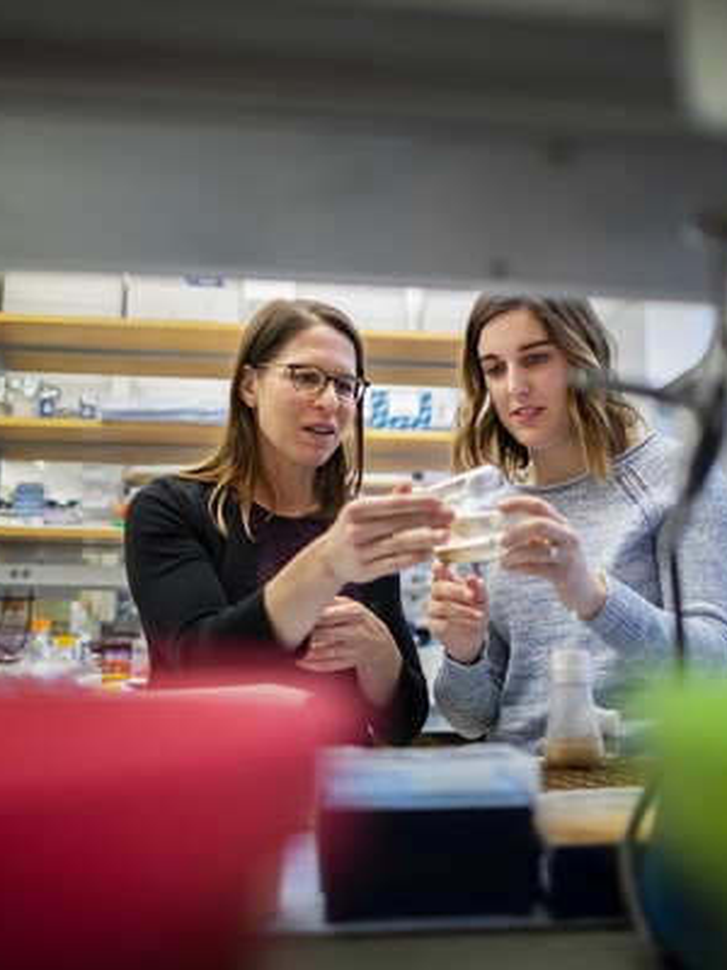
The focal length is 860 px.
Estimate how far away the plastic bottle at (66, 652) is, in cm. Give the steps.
Edge pixels: (68, 634), (68, 674)
Actual size: about 14.4 cm
Size in pixels = 674 - 634 = 40 px
Depth = focal length * actual size / size in pixels = 860 * 14.4 / 40 = 309.6 cm
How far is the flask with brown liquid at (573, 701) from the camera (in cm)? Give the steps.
Edge pixels: (573, 649), (573, 767)
Actual size: about 13.2 cm
Size in pixels = 767 - 649 = 118 px
Depth = focal length * actual size / size in pixels = 860 * 13.2 / 118 = 96.2 cm
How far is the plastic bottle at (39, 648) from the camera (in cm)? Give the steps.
Edge pixels: (40, 617), (37, 672)
Actual size: about 19.9 cm
Size in pixels = sqrt((40 - 37)^2 + (672 - 617)^2) = 55 px
Depth = focal length * actual size / size in pixels = 860 * 19.9 / 55 = 311.2 cm
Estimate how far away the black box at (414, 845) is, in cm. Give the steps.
Edge pixels: (316, 834), (539, 835)
Actual size: about 12.2 cm
Size in pixels = sqrt((539 - 316)^2 + (835 - 834)^2) = 223 px
Depth = focal length * actual size / size in pixels = 860 * 12.2 / 223 = 47.0 cm
